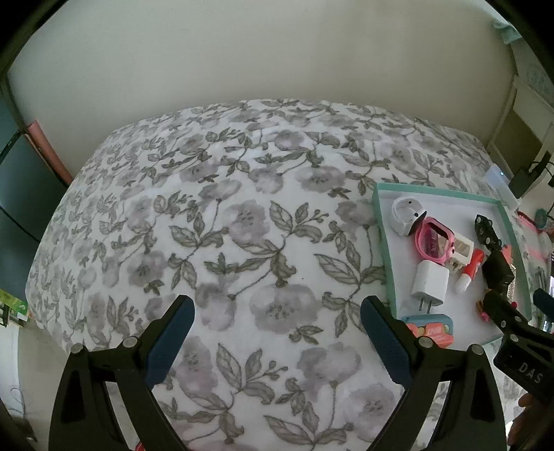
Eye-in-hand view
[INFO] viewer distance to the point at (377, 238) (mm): 253
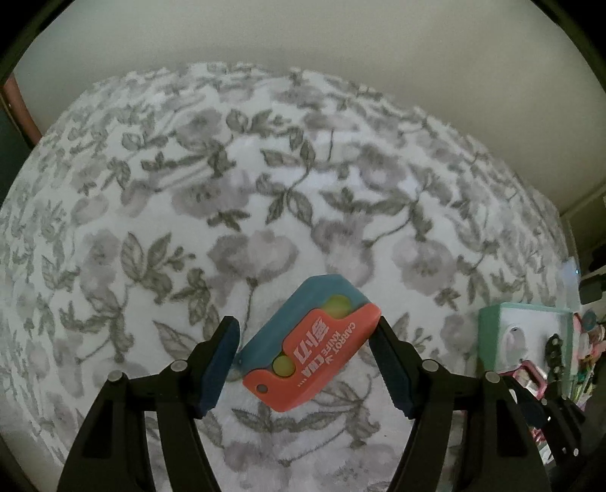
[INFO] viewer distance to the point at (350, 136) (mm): 236
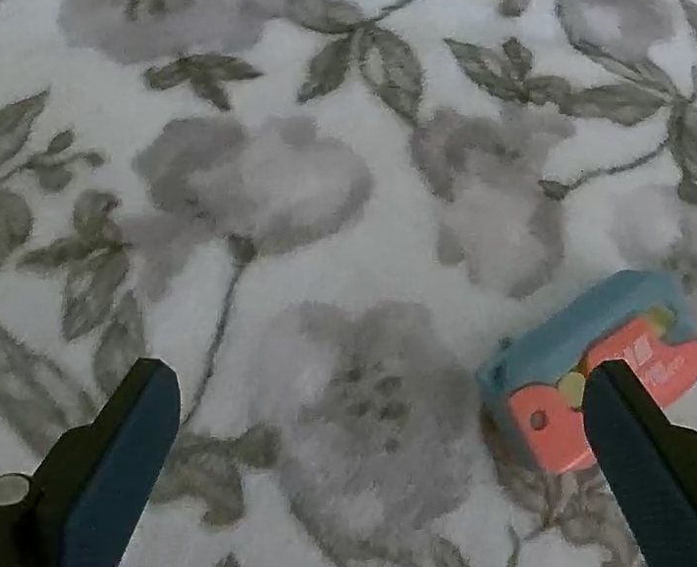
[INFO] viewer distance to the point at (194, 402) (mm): 162
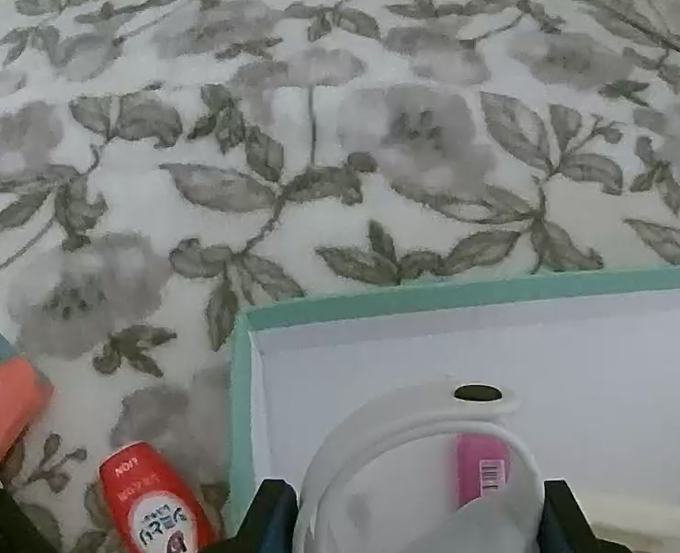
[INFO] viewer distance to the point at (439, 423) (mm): 114
